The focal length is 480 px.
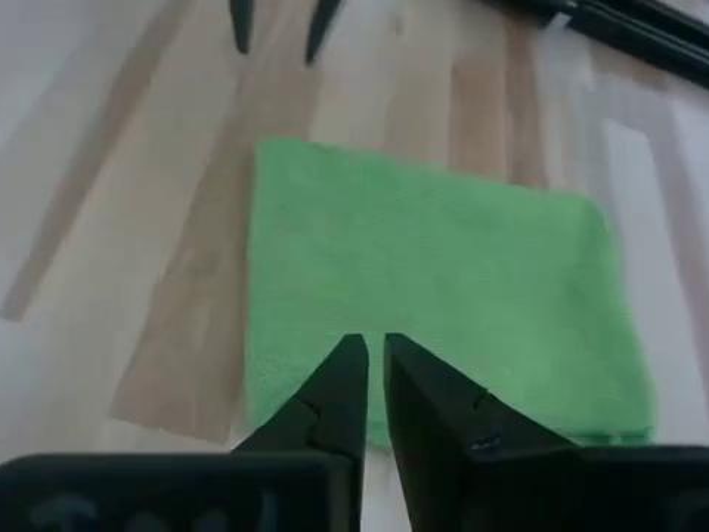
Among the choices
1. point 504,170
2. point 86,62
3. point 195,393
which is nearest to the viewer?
point 195,393

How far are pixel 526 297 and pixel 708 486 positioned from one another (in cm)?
25.0

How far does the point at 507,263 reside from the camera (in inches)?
11.08

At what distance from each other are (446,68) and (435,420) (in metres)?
0.340

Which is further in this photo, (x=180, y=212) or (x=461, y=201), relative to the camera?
(x=461, y=201)

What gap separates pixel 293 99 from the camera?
28.8cm

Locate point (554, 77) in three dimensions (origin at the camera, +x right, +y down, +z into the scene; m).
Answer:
(0.165, -0.156, 0.406)

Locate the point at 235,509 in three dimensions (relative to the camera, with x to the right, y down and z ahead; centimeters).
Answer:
(-0.9, 1.8, 3.5)

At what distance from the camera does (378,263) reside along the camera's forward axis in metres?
0.254

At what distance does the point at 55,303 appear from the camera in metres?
0.187

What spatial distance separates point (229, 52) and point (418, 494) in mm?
281

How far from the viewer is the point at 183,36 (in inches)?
11.01

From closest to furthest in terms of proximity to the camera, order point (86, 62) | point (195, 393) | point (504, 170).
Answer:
point (195, 393) < point (86, 62) < point (504, 170)

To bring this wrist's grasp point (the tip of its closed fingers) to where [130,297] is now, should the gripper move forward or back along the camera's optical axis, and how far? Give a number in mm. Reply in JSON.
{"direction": "forward", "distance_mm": 90}

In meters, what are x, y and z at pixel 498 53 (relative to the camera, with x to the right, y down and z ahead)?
(0.116, -0.171, 0.393)

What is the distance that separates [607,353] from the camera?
0.908 ft

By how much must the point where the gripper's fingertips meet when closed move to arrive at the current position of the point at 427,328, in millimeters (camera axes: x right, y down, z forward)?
(32, 13, 135)

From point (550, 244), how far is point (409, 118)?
0.390 feet

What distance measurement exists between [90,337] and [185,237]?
0.061 m

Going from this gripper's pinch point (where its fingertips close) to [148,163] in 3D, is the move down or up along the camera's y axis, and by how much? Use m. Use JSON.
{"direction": "up", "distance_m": 0.070}

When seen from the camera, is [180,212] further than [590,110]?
No

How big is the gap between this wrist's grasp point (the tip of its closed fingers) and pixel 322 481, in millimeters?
75

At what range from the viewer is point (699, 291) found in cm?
34.3

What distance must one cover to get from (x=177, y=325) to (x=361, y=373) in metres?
0.141

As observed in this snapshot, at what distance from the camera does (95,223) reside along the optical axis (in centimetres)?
20.8

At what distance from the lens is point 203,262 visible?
0.719 feet

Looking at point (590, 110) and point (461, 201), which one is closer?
point (461, 201)
